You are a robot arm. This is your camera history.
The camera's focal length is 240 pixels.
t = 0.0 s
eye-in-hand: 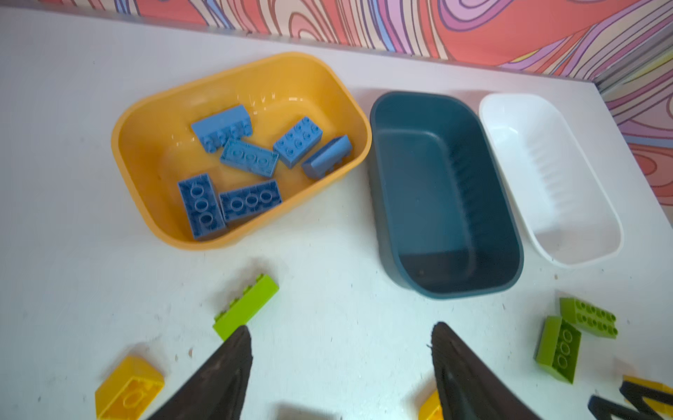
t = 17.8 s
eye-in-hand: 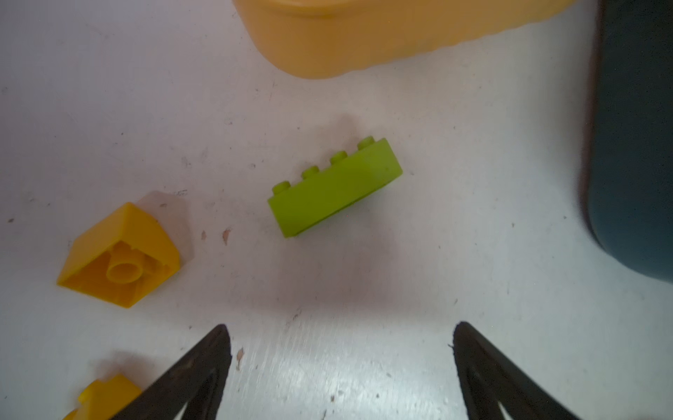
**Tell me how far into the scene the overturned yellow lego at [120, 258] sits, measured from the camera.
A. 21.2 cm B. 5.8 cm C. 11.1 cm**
C.

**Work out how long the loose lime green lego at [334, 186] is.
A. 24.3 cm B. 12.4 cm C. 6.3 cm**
C.

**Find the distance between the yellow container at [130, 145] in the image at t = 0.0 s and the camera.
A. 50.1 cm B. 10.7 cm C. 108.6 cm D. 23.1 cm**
D.

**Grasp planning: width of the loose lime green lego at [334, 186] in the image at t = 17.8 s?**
2.0 cm

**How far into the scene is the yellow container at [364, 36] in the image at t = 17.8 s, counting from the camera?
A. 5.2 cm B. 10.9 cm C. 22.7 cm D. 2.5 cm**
B.

